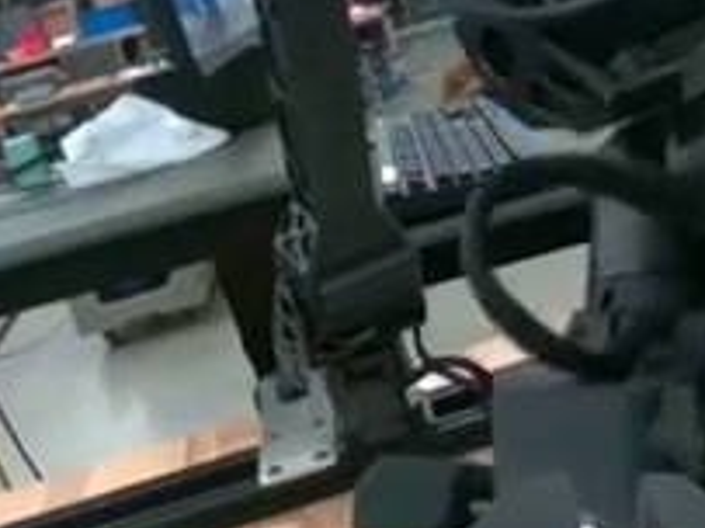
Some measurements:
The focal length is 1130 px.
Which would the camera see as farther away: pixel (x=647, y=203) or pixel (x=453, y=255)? Of the pair pixel (x=647, y=203) and pixel (x=453, y=255), the one farther out is pixel (x=453, y=255).
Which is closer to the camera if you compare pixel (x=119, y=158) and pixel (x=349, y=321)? In this photo, of pixel (x=119, y=158) and pixel (x=349, y=321), the one closer to the camera is pixel (x=349, y=321).
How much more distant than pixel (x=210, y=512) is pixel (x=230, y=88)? The depth gap between pixel (x=210, y=512) and the farther pixel (x=230, y=88) is 49.3 cm.
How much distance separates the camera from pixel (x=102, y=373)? In camera coordinates, pixel (x=102, y=373) has a depth of 349.8 cm.
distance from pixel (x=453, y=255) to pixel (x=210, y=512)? The vector from pixel (x=453, y=255) to pixel (x=210, y=512) has a length of 35.5 cm.
